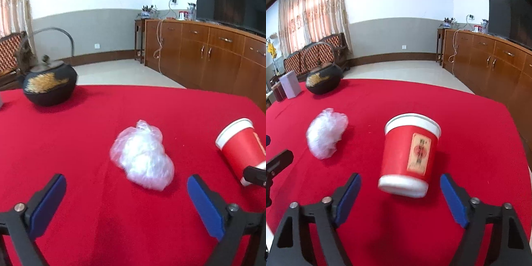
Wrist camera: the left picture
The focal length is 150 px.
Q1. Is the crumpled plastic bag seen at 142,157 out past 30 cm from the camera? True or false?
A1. False.

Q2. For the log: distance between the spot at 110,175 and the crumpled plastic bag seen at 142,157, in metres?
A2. ~0.06 m

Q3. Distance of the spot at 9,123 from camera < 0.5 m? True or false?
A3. True.

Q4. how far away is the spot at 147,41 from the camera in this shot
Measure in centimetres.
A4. About 192 cm from the camera.

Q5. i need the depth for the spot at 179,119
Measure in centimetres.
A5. Close to 29 cm.

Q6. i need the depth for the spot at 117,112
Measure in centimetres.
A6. 31 cm, roughly.

